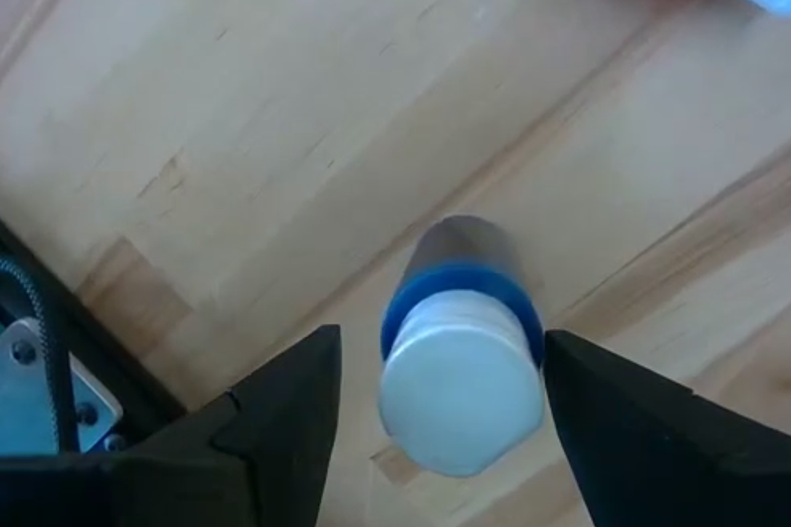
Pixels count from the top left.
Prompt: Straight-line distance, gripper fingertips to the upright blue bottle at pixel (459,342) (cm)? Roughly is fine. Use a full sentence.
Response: From the end effector fingertips to the upright blue bottle at pixel (459,342) it is 3cm.

